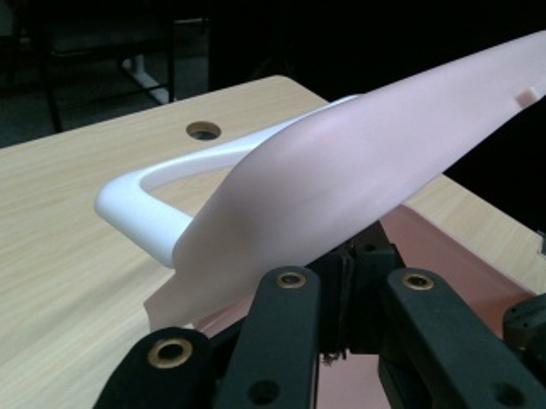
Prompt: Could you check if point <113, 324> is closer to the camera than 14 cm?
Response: no

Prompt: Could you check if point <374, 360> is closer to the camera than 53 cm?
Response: yes

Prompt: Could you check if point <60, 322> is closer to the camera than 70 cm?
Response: yes

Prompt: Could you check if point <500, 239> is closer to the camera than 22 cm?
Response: no

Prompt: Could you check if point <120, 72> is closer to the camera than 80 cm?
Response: no

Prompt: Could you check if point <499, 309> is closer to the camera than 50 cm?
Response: yes

